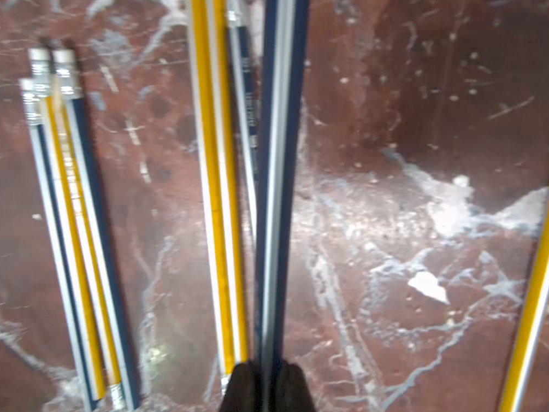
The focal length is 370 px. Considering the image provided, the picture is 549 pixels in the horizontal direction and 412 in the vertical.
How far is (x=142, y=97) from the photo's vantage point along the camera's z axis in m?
0.154

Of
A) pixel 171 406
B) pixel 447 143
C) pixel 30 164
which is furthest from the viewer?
pixel 171 406

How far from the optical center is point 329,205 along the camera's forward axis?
0.152 m

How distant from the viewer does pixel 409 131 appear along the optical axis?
133mm

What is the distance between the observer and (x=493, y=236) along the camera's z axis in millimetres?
141

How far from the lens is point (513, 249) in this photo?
0.141 m

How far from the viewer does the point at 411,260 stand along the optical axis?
0.501ft

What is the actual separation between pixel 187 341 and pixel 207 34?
0.147m

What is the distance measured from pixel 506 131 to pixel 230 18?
0.336 feet

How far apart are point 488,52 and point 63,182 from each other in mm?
184

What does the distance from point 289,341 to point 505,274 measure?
0.318 ft

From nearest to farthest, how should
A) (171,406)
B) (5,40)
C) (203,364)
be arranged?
1. (5,40)
2. (203,364)
3. (171,406)

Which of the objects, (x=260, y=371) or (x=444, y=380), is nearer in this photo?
(x=260, y=371)

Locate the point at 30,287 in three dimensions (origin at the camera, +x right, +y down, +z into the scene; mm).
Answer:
(-144, 44, 219)

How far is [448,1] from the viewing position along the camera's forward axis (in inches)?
4.49

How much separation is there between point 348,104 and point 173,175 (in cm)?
8.2

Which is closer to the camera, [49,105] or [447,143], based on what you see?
[447,143]

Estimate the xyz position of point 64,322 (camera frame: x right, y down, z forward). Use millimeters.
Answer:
(-125, 64, 223)

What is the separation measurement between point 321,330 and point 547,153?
0.112 metres

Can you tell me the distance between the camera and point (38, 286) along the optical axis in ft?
0.713

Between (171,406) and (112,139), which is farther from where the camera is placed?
(171,406)

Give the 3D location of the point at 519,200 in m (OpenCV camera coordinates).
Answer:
(0.087, -0.002, 0.134)

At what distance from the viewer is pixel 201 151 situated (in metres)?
0.150
